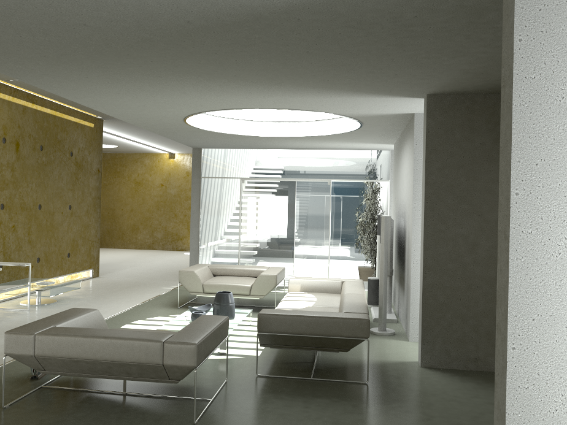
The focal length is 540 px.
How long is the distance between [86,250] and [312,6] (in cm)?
892

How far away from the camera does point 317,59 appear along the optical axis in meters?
4.23

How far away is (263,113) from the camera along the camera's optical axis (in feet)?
27.0

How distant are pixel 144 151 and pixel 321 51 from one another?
1488 centimetres

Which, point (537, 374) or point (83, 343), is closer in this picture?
point (537, 374)

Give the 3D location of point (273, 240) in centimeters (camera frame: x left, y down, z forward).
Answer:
(19, 54, 1064)

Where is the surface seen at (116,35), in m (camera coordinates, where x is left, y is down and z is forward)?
(1.15, -1.22, 3.73)

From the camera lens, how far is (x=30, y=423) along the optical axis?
3.76 meters

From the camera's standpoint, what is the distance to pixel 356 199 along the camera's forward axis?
16534mm

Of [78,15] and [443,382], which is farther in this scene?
[443,382]

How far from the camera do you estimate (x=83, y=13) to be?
3302 mm

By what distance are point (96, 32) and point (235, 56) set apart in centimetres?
104

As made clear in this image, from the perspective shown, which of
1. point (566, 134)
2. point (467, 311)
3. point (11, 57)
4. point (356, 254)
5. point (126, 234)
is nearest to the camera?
point (566, 134)

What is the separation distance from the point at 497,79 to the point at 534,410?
3131 millimetres

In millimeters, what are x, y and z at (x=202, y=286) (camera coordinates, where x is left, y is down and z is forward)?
(1194, 1088, 8042)

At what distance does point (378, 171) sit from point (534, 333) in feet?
26.5

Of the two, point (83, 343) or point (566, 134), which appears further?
point (83, 343)

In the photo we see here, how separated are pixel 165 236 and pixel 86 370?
14.5 meters

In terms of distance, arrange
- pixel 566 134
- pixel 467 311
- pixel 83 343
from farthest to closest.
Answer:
pixel 467 311, pixel 83 343, pixel 566 134

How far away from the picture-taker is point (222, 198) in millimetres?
10803

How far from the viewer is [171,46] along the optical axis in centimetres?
396

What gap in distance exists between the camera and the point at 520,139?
8.15 ft

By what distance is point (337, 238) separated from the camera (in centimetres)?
1662
